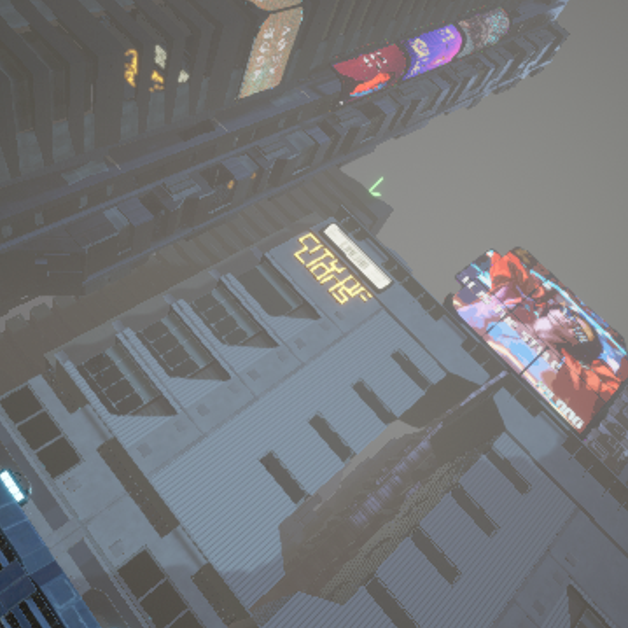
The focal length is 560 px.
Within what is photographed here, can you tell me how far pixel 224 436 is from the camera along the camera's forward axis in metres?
45.5

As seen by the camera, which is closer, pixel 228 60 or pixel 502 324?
pixel 228 60

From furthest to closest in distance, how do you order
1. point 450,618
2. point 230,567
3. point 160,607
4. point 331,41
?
point 331,41 > point 450,618 > point 230,567 > point 160,607

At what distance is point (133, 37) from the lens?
42452mm

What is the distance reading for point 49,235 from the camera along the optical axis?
4415cm

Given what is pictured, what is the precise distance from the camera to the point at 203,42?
153ft

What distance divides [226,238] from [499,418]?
135 feet

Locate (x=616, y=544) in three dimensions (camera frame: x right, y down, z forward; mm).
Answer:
(27012, 21151, 53658)

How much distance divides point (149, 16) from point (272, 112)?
16.3 m

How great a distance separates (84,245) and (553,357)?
49626mm

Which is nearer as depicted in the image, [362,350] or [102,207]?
[102,207]

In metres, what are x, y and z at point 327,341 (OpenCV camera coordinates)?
(1.05, 2.84, 54.66)

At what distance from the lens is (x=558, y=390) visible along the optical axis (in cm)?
6169

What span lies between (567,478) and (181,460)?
121ft

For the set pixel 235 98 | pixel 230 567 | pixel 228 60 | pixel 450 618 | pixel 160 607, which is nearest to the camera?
pixel 160 607

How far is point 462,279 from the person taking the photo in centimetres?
6646

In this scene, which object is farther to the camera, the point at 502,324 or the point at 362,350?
the point at 502,324

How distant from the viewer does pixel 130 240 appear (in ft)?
162

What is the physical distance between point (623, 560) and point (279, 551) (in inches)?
1273

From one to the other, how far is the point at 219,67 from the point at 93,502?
38387 millimetres

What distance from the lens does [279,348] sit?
52172 mm

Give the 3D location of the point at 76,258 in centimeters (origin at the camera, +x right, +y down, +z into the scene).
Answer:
(-1982, -460, 4453)

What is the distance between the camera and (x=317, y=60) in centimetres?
6175
